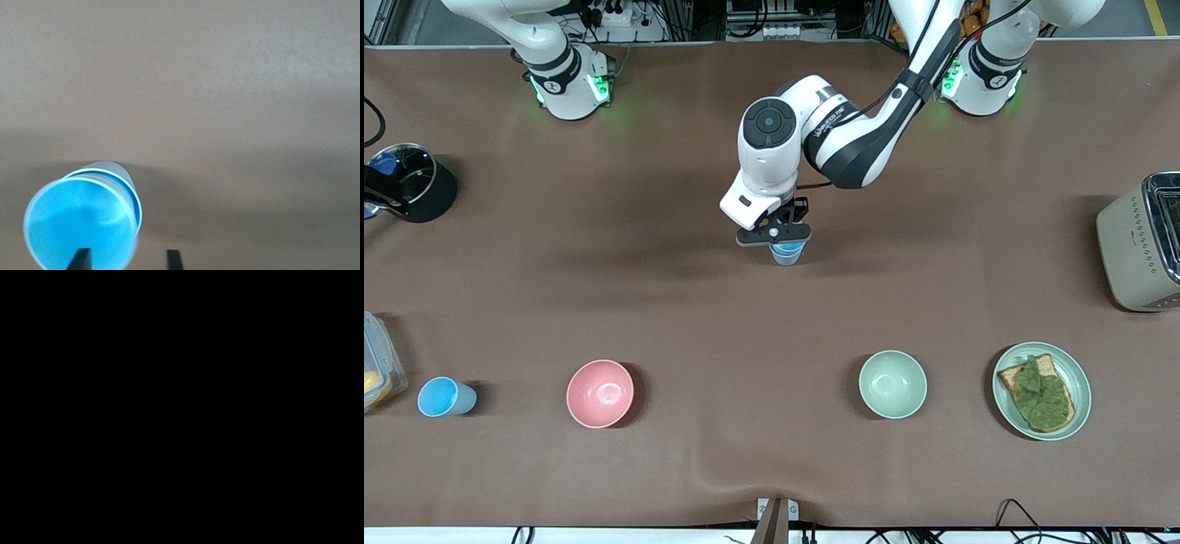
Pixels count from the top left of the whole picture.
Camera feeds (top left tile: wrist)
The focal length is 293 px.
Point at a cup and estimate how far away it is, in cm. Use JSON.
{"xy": [80, 227], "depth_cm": 27.4}
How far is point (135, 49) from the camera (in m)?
0.28
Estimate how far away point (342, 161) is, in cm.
30.7
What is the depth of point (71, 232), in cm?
25.7
